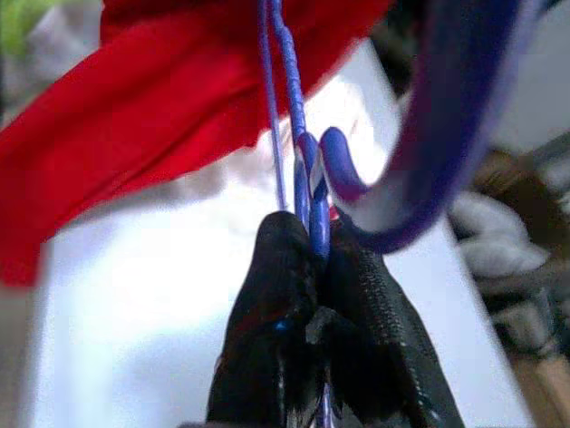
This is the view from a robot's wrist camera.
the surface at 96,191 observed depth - 277 millimeters
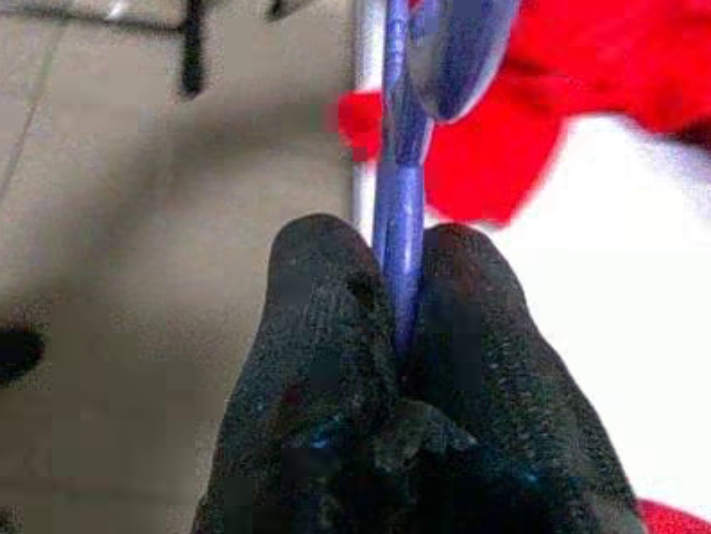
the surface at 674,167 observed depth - 361 millimeters
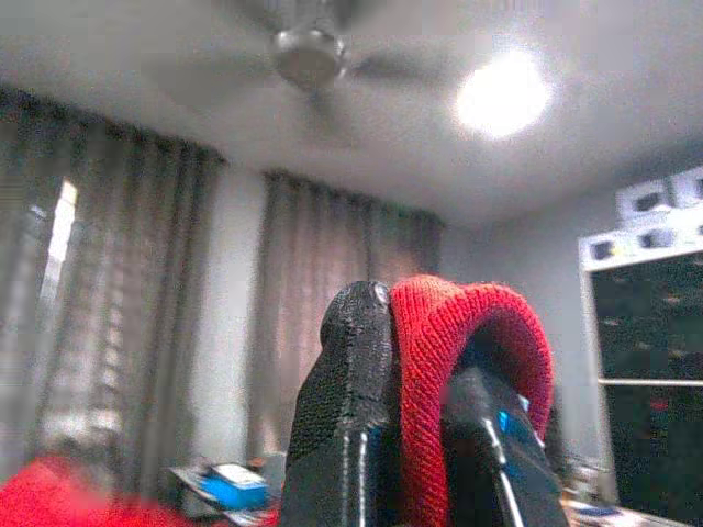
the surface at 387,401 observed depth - 60 millimeters
